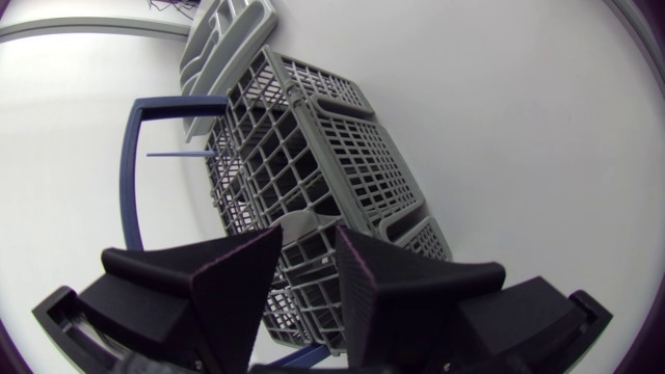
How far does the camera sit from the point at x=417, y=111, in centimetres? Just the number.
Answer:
20.3
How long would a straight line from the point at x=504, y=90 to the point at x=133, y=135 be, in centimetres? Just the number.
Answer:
28.4
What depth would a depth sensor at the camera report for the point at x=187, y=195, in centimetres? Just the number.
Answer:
64.1
